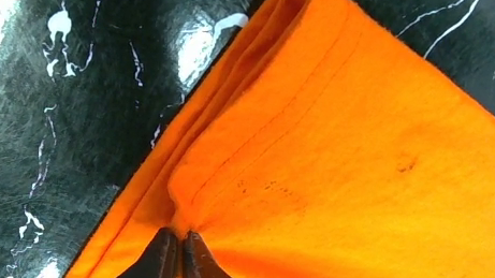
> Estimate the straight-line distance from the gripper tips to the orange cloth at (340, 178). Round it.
Around 6 cm
